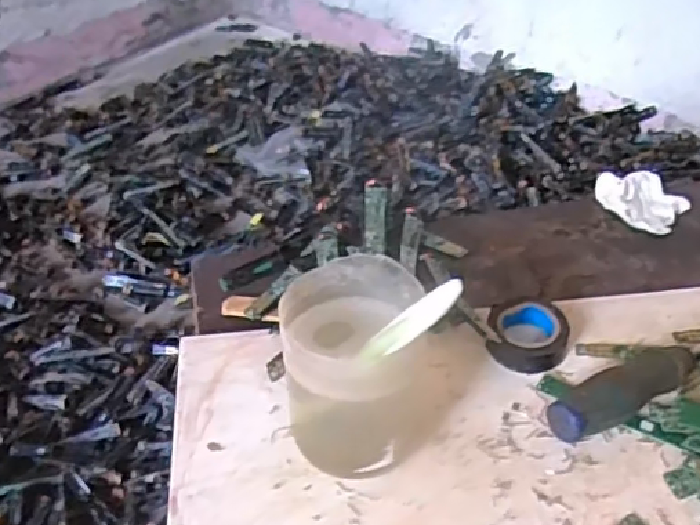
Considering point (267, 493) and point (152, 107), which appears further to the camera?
point (152, 107)

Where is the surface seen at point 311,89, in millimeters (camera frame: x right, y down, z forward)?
(-76, -341, 1513)

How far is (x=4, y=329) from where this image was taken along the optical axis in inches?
42.56

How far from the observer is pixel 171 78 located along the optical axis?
61.33 inches

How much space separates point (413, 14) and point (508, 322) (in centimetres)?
115.0

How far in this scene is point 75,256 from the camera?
4.048 feet

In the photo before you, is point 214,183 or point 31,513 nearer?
point 31,513

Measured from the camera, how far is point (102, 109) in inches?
59.75

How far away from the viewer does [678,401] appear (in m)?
0.457

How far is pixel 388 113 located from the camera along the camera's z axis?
1448 mm

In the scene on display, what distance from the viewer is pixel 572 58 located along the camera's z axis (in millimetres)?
1379

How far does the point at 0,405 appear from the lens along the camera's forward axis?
0.989m

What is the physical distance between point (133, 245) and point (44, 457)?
0.405 m

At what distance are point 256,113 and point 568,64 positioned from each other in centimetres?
58.8

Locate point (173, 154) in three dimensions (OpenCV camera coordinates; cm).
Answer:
(-32.4, -19.8, 140.1)

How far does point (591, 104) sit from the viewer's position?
1375mm

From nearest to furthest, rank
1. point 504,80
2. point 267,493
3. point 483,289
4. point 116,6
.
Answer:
point 267,493 < point 483,289 < point 504,80 < point 116,6

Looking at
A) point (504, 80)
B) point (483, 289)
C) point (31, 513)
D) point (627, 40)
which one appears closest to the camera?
point (483, 289)

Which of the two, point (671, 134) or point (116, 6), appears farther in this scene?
point (116, 6)

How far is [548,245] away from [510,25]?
0.944 metres

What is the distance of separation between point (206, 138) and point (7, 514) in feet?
2.628

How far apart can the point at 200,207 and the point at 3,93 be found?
51.9 cm

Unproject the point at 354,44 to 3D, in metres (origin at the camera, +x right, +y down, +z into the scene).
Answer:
(0.009, -0.477, 1.686)
